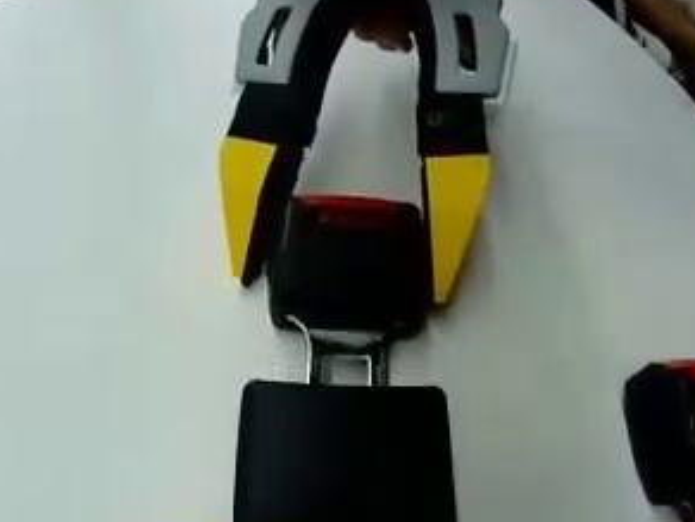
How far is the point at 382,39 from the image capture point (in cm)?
21.5

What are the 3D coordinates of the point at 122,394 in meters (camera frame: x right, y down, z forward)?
(-0.070, 0.040, 0.143)

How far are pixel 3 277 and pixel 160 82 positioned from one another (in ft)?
0.515

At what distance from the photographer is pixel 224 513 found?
0.121 meters

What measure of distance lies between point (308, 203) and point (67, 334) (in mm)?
96

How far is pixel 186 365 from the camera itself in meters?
0.152

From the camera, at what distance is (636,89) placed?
1.062ft

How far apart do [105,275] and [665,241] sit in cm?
24.5

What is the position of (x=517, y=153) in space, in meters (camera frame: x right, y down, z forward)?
(0.085, -0.055, 0.242)

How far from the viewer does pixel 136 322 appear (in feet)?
0.530

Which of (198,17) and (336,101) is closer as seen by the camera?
(336,101)

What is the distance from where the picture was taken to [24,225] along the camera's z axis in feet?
0.633

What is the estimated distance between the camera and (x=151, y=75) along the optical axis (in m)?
0.284

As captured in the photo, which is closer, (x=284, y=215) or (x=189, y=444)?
(x=189, y=444)

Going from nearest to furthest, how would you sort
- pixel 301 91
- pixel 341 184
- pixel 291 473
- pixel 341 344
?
pixel 291 473 → pixel 341 344 → pixel 301 91 → pixel 341 184

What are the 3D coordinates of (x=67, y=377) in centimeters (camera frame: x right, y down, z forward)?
(-9.2, 3.6, 14.5)

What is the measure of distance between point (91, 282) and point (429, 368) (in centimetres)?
12.6

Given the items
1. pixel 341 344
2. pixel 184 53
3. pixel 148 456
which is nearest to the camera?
pixel 148 456

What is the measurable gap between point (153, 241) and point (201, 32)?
217mm

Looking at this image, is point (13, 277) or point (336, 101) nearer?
point (13, 277)

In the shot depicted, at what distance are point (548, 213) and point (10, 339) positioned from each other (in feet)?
0.737

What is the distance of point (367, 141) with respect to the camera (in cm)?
23.8

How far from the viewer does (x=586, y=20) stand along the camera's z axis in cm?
42.6
